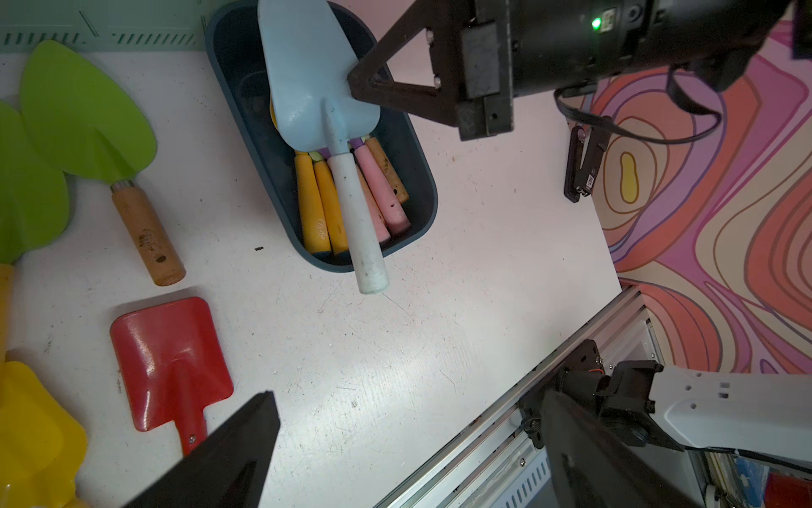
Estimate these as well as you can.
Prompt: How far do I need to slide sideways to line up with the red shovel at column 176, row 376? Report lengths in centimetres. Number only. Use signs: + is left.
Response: +19.4

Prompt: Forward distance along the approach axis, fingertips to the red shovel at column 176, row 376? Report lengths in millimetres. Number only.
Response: 105

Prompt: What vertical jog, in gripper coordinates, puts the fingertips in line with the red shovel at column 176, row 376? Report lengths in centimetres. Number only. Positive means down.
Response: +10.8

